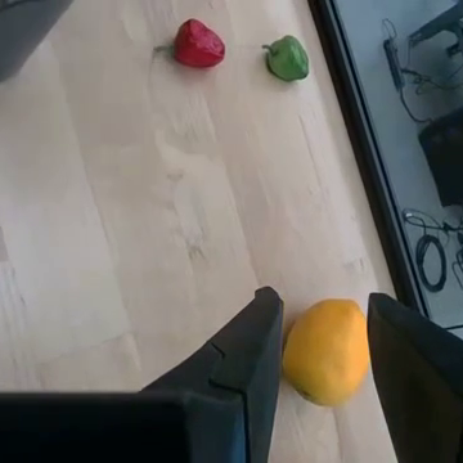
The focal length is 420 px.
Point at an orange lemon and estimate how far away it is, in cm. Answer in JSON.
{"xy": [324, 350], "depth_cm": 26.5}
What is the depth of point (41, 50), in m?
0.23
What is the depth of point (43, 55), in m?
0.23
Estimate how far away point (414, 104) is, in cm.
245.6
